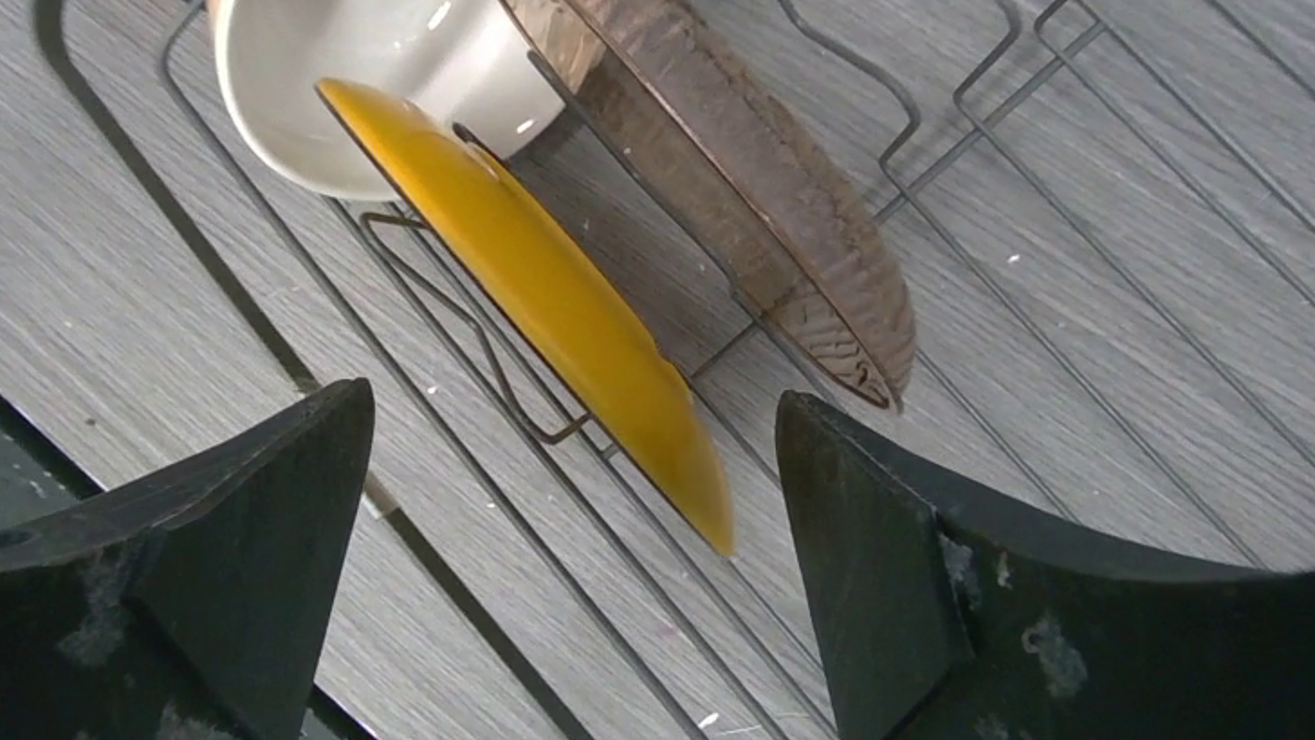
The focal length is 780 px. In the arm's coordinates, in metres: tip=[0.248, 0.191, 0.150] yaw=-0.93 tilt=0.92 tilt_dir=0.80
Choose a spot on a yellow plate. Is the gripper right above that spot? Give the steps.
Yellow plate: at (513, 246)
Spot straight below the gripper: (651, 367)
Offset right in the picture ≈ -0.006 m
Offset up in the picture ≈ 0.028 m
Picture right, in the arm's axes = (cos(yaw), sin(yaw)) = (cos(-0.93), sin(-0.93)) = (0.598, -0.802)
Picture up, in the arm's axes = (-sin(yaw), cos(yaw)) = (0.802, 0.598)
Move = offset right · picture right + offset up · picture up = -0.006 · (0.598, -0.802) + 0.028 · (0.802, 0.598) = (0.019, 0.022) m
New position = tip + move = (0.248, 0.191) + (0.019, 0.022) = (0.267, 0.213) m
Length of the move = √(0.019² + 0.022²) = 0.029 m
Lined up (within 0.02 m)? 0.029 ≥ 0.02, so no
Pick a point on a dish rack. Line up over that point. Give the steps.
Dish rack: at (453, 309)
Spot straight below the gripper: (651, 367)
Offset right in the picture ≈ -0.075 m
Offset up in the picture ≈ 0.022 m
Picture right, in the arm's axes = (cos(yaw), sin(yaw)) = (cos(-0.93), sin(-0.93)) = (0.598, -0.802)
Picture up, in the arm's axes = (-sin(yaw), cos(yaw)) = (0.802, 0.598)
Move = offset right · picture right + offset up · picture up = -0.075 · (0.598, -0.802) + 0.022 · (0.802, 0.598) = (-0.027, 0.073) m
New position = tip + move = (0.248, 0.191) + (-0.027, 0.073) = (0.221, 0.264) m
Length of the move = √((-0.027)² + 0.073²) = 0.078 m
Lined up before moving (within 0.02 m)? 0.078 ≥ 0.02, so no
